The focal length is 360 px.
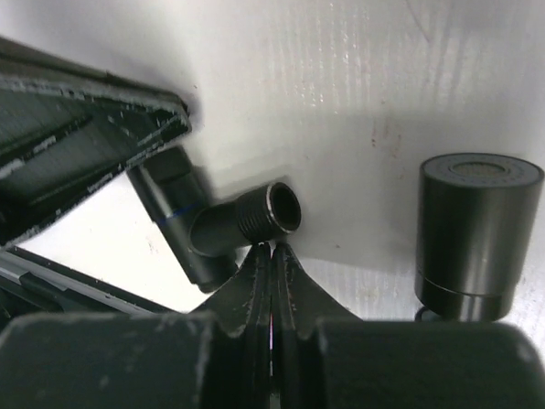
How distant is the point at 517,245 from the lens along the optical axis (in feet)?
0.28

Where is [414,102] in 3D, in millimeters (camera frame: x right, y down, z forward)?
(41, -30, 103)

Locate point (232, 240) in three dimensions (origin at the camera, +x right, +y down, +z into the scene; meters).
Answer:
(-0.015, 0.014, 0.138)

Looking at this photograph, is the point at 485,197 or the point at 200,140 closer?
the point at 485,197

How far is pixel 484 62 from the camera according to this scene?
0.09 m

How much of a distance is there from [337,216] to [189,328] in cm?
10.4

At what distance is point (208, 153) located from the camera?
0.15 m

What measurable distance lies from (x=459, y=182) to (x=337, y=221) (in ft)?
0.18

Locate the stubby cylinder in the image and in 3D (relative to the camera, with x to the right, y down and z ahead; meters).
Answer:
[478,232], at (0.049, 0.007, 0.083)

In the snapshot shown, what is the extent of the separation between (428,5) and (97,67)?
14.5 cm

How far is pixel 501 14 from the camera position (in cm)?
8.6

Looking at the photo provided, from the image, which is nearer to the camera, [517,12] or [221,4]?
[517,12]

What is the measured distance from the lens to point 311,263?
146mm

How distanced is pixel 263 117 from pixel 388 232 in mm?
61

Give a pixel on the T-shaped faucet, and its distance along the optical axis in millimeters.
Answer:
[240,224], 132 millimeters

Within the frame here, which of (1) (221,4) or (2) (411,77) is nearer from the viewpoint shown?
(2) (411,77)

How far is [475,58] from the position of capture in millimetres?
92

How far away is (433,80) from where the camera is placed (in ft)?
0.32

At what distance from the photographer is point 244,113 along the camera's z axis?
13.5cm
